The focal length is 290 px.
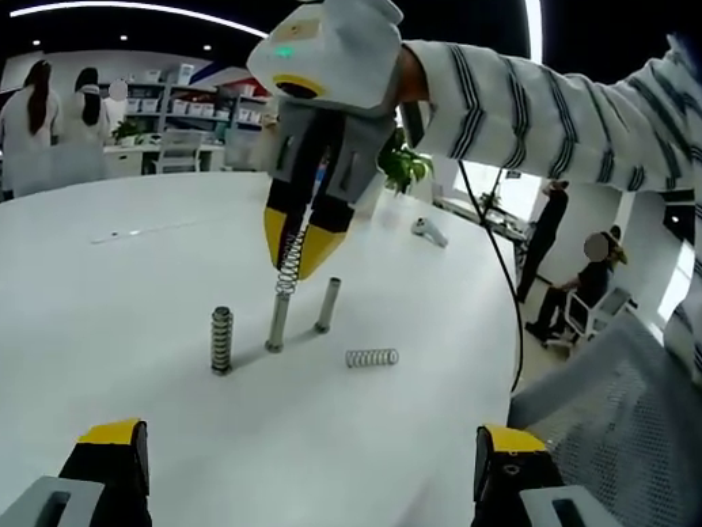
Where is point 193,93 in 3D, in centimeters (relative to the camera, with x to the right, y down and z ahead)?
(-298.9, -355.7, 439.2)

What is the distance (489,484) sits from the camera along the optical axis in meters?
0.063

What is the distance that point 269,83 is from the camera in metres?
0.133

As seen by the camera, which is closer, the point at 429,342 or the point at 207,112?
the point at 429,342

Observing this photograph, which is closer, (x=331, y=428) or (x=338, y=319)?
(x=331, y=428)

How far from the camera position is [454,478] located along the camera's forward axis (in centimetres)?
16.1

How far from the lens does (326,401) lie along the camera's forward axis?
20.8 cm

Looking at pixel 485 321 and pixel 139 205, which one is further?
pixel 139 205

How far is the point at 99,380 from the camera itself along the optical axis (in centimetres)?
14.2

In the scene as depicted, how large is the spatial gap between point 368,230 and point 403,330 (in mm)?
443

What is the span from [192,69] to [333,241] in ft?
20.842

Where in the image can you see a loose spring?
[371,357]

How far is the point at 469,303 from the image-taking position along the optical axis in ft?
1.589

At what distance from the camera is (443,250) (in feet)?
2.598

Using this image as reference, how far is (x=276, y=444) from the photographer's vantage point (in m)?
0.158

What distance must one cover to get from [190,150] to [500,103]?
327.9 centimetres

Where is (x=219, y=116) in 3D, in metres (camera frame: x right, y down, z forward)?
(-2.427, -2.941, 4.619)

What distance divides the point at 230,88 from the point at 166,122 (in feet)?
6.337
